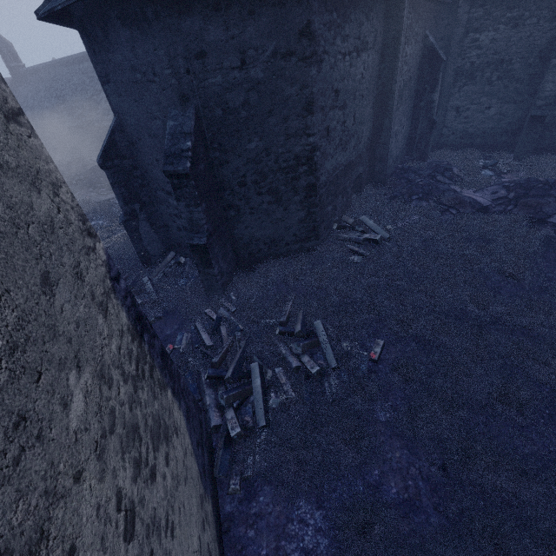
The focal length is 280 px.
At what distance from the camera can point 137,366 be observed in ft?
10.2

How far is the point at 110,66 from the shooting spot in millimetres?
6953

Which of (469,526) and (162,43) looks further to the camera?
(162,43)

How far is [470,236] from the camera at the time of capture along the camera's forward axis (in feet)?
31.5

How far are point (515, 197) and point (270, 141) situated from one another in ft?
33.8

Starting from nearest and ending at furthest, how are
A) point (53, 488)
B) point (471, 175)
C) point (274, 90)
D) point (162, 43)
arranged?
point (53, 488)
point (162, 43)
point (274, 90)
point (471, 175)

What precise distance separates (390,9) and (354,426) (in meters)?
13.3

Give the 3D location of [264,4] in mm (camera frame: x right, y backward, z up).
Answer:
(-286, -5902, 5801)

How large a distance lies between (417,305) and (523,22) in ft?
49.4

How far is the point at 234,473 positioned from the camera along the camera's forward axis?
491cm

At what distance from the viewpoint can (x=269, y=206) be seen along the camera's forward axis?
8.53m

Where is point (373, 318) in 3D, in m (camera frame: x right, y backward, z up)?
(2.39, -6.98, -1.01)

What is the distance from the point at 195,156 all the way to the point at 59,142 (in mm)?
37720

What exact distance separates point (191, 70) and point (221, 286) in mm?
5371

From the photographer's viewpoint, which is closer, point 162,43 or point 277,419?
point 277,419

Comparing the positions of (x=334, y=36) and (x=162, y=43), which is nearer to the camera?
(x=162, y=43)

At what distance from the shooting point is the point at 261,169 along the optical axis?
7.83 metres

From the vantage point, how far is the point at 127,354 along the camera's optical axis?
2.94m

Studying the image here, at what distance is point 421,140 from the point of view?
15.0 meters

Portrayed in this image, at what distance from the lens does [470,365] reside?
18.8ft

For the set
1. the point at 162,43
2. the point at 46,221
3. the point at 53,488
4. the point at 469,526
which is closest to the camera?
the point at 53,488

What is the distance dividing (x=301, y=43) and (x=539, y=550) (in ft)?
32.0

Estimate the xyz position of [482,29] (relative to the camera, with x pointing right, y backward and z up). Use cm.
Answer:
(961, -1306, 1170)
